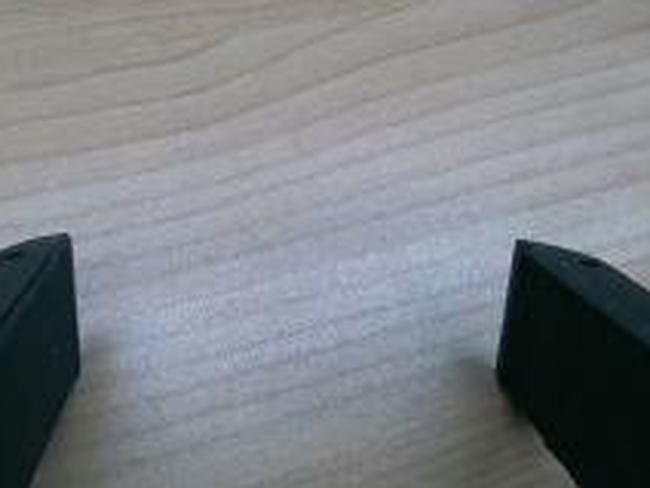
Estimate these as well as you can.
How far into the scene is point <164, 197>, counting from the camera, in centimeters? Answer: 12.2 centimeters.
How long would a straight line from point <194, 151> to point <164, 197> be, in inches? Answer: 0.5 inches.
